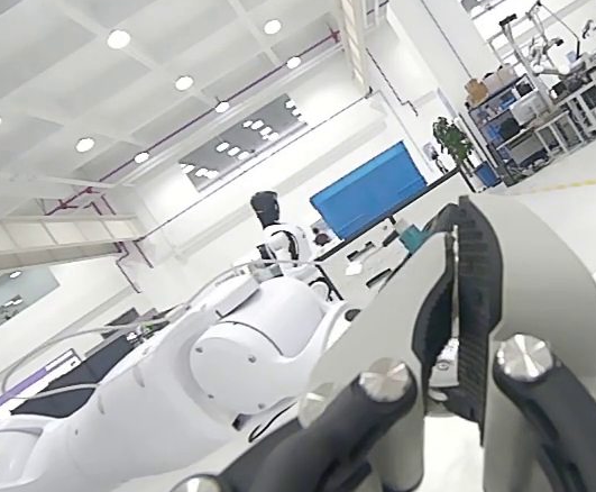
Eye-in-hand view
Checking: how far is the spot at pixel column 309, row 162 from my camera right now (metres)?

Its depth is about 6.92 m.

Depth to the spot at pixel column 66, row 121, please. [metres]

About 6.36 m from the camera.

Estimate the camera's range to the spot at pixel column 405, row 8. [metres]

Somewhere near 5.38 m.

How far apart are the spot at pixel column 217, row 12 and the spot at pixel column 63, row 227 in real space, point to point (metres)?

I get 3.51 m.

